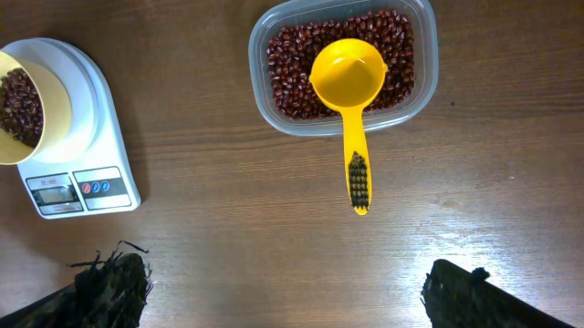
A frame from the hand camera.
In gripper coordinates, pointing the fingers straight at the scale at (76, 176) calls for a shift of 277 mm left and 101 mm down.
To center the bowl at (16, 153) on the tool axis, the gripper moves 310 mm left and 56 mm down.
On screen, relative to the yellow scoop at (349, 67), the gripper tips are lower.
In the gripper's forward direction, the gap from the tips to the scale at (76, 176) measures 263 mm.
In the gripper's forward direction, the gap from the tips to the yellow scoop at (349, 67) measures 217 mm.
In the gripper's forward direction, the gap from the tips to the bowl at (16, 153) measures 233 mm.
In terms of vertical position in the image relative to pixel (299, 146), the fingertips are further down.
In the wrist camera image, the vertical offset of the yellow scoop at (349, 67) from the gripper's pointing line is 38 mm up.
